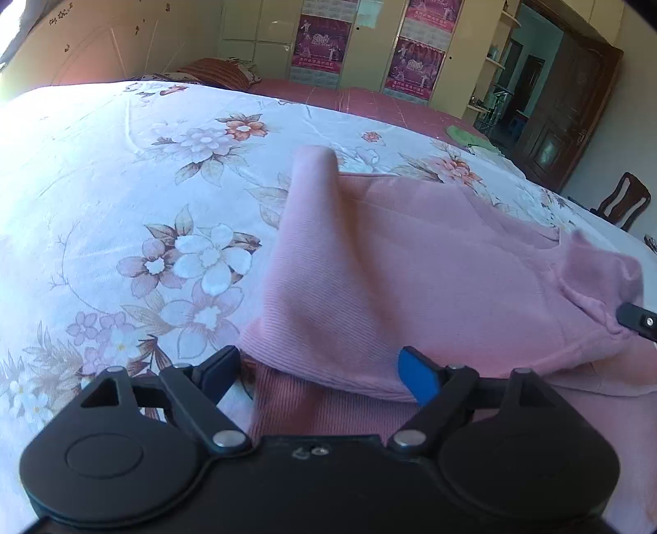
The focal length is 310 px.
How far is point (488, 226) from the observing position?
0.287 m

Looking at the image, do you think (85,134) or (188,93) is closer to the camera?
(85,134)

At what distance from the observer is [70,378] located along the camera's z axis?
0.118 m

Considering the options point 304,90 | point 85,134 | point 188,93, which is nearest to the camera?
point 85,134

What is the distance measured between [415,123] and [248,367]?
5.071ft

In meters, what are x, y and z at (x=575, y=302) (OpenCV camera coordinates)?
(0.254, 0.024, 0.226)

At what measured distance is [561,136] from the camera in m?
2.131

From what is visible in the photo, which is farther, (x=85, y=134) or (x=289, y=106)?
(x=289, y=106)

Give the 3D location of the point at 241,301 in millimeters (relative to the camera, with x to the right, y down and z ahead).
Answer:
(-48, 14, 181)

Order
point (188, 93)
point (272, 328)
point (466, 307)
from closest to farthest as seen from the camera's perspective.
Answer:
1. point (272, 328)
2. point (466, 307)
3. point (188, 93)

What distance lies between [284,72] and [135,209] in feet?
7.834

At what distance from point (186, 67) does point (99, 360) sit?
1.719 m

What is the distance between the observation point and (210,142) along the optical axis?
29.7 centimetres

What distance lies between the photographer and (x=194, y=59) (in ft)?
4.835

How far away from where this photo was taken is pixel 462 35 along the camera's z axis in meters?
1.633

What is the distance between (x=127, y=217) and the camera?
0.666 ft

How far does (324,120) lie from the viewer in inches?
15.42

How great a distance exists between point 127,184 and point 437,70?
2.550 m

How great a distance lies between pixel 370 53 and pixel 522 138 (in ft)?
7.097

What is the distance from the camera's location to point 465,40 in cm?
165.7

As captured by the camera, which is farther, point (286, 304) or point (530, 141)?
point (530, 141)

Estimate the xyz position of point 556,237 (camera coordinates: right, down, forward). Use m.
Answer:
(0.321, -0.056, 0.326)

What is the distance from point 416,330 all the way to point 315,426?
0.270 feet
